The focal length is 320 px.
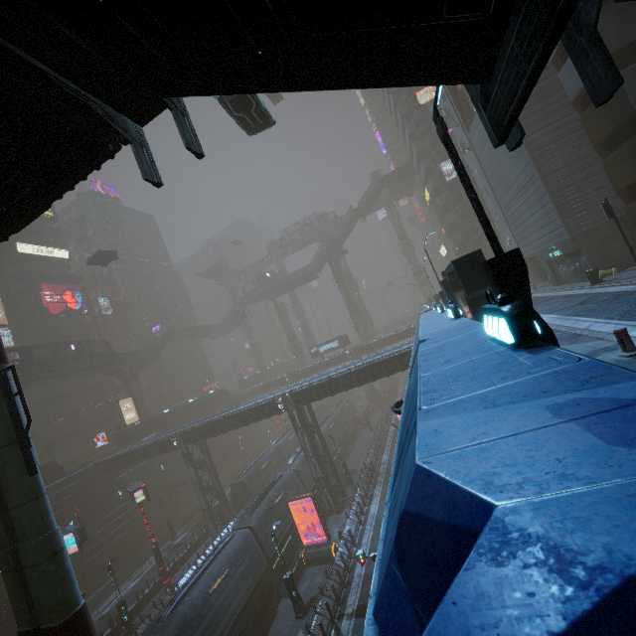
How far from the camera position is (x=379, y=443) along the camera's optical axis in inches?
1597

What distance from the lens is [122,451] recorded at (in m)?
34.9

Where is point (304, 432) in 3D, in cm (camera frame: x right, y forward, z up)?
(-125, 2953, -1066)

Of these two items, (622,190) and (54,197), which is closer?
(54,197)

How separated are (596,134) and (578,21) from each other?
19.9m

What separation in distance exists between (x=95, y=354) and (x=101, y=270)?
2902 centimetres

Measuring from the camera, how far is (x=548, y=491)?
1083 mm

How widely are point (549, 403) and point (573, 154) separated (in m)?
25.2

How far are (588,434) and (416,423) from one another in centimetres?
103

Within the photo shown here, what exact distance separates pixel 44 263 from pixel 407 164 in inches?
2548

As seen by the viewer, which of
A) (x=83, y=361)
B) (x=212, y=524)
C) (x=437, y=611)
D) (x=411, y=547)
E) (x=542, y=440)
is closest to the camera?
(x=437, y=611)

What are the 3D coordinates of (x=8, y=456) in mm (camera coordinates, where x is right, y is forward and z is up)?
(-9377, 9633, -4199)

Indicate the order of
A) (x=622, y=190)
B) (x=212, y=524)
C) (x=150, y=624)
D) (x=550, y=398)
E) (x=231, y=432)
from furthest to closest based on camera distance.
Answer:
(x=231, y=432) → (x=212, y=524) → (x=150, y=624) → (x=622, y=190) → (x=550, y=398)

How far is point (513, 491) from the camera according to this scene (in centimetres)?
115

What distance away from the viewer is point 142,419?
1941 inches

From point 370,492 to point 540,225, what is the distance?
88.2 feet

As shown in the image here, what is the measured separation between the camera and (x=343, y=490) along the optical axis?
31.4 meters

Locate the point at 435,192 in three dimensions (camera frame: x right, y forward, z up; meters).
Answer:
(17.93, 48.41, 19.14)

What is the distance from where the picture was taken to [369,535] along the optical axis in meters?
24.3

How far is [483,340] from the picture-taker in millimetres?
4180

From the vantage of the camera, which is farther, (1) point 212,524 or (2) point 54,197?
(1) point 212,524

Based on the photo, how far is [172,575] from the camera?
29.8 metres

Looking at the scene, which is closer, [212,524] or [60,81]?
[60,81]
